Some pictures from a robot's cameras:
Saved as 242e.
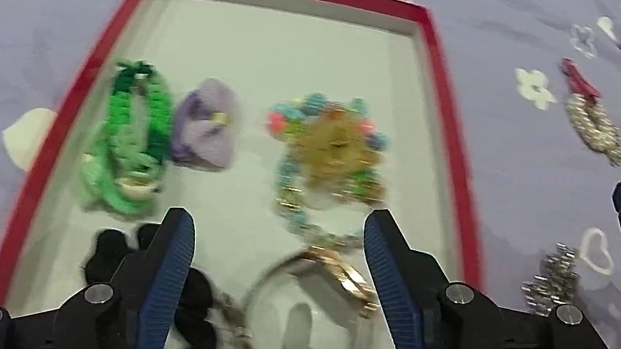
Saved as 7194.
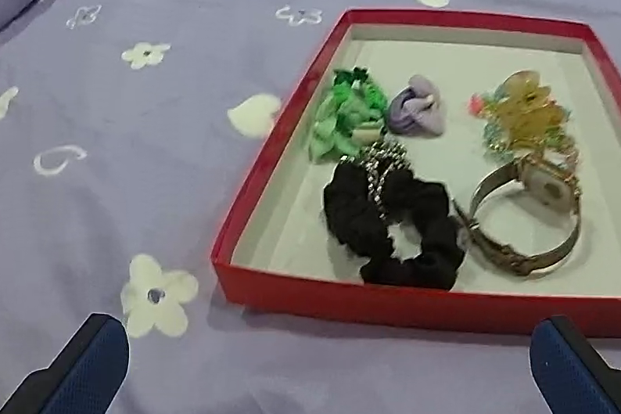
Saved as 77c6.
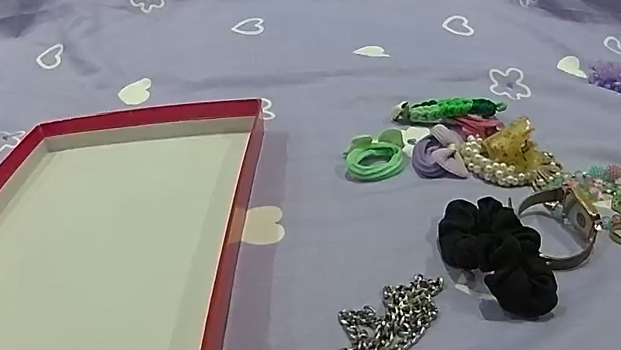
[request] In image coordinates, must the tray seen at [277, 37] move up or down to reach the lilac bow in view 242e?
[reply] down
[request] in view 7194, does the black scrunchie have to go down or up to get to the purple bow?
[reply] up
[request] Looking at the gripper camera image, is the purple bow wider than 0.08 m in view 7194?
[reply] No.
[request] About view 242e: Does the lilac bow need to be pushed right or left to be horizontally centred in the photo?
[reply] right
